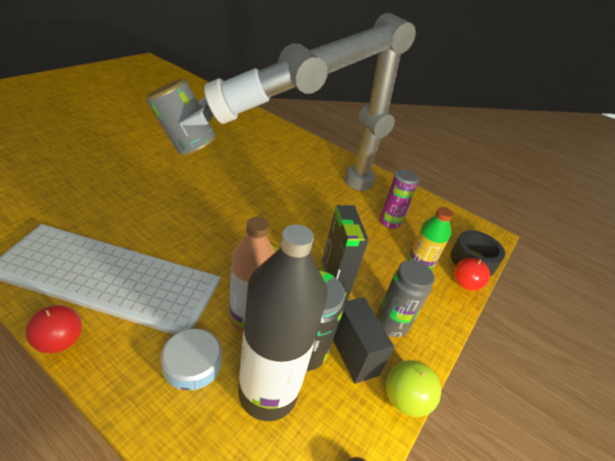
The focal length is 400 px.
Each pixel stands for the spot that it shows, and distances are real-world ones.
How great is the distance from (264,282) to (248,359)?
0.423 ft

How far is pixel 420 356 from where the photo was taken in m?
0.67

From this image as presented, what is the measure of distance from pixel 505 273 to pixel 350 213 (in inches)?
59.89

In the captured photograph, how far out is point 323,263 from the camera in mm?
748

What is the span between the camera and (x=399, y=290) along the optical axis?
2.042ft

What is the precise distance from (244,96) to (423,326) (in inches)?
20.01

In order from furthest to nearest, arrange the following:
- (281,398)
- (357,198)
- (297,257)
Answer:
(357,198)
(281,398)
(297,257)

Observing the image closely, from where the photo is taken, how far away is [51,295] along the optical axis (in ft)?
2.10

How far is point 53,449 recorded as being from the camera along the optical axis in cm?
105.5

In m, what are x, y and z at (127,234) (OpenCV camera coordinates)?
(-0.352, 0.008, 0.776)

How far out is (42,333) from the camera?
537mm

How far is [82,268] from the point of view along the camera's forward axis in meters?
0.68

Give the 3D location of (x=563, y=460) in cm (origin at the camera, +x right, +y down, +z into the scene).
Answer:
(80.8, 72.6, 124.8)

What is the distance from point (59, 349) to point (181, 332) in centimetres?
16.3

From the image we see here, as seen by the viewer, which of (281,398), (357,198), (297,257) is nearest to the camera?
(297,257)

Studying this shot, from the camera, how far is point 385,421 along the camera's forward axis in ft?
1.89

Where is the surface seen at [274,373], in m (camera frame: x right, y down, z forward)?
(-0.039, 0.169, 0.466)

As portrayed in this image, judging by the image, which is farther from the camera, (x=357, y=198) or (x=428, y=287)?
(x=357, y=198)

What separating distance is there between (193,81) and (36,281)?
0.94 metres

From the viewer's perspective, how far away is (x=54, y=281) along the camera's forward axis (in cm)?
64.8

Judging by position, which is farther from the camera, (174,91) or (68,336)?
(174,91)

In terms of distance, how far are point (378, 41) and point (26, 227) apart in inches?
29.45

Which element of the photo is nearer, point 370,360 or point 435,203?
point 370,360
